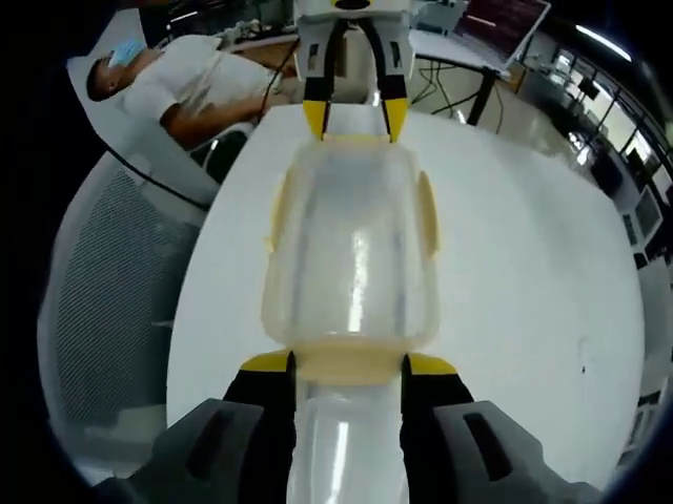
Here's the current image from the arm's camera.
### How far does the camera sit from point (534, 206)? Measure in cm. Return JSON.
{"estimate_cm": 27.4}

### Point (406, 141): more than 10 cm from the lens or not? Return JSON.
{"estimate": true}

### For this image, determine the depth of point (452, 256). Measure in cm. Return JSON.
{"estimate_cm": 23.3}

